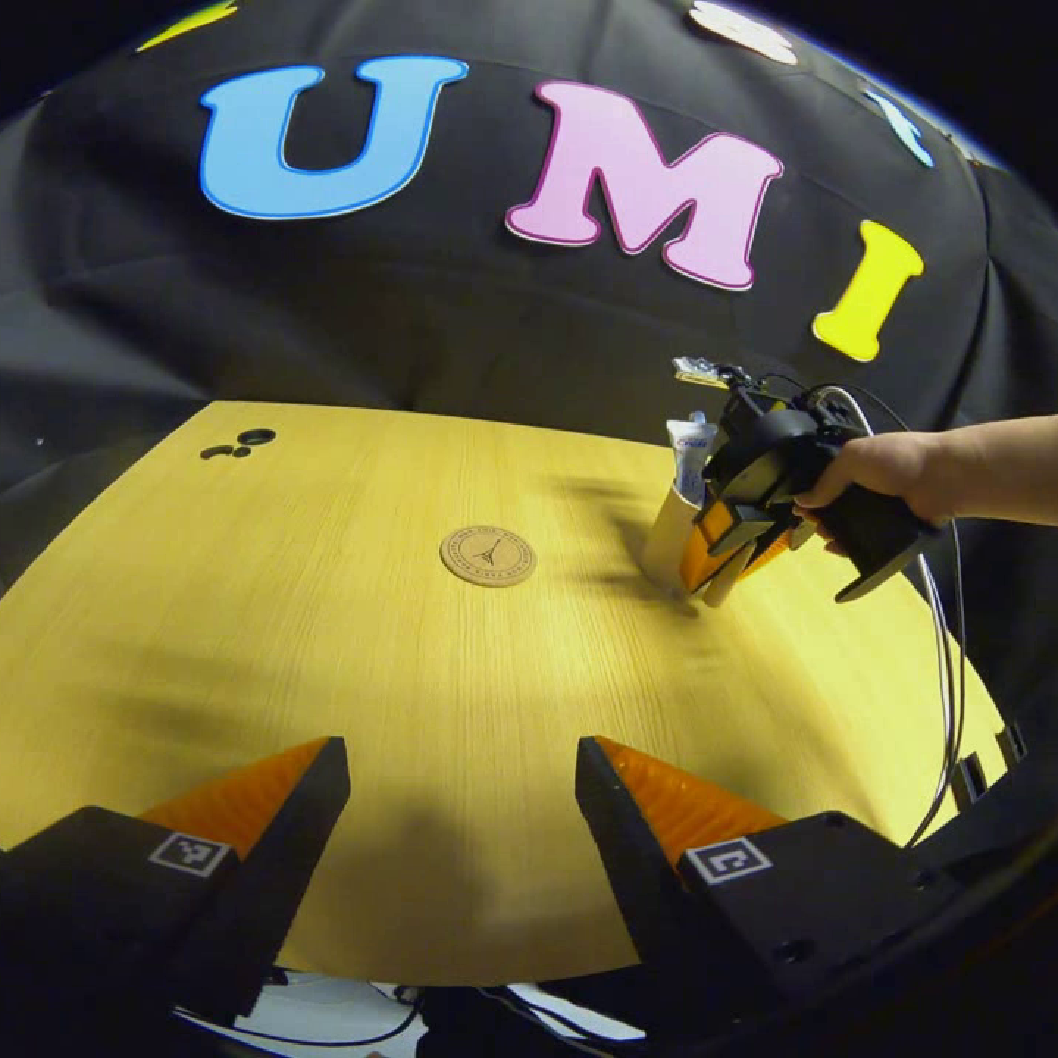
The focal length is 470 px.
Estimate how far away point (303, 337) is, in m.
0.568
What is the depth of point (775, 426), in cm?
23.5
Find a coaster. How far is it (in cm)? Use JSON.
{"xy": [488, 556], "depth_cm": 44.5}
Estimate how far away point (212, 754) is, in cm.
23.6
